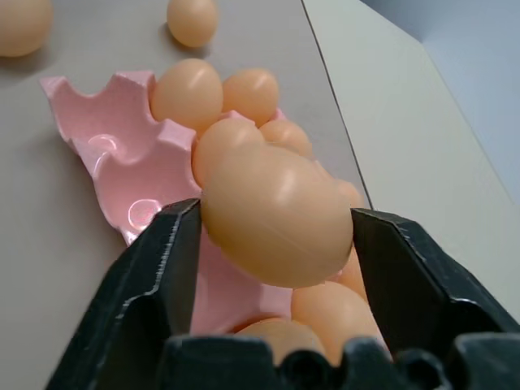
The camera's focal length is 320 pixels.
distance camera the egg at (275, 215)
Measure in cm. 8.5
How broad is the egg at (275, 215)? Measure in cm. 4.8
